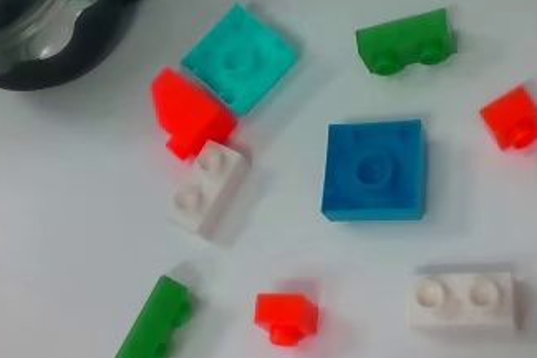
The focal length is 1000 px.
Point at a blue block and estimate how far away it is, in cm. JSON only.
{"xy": [372, 168], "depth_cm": 32.9}
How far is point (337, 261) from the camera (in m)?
0.329
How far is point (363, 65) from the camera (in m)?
0.358
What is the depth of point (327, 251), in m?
0.331
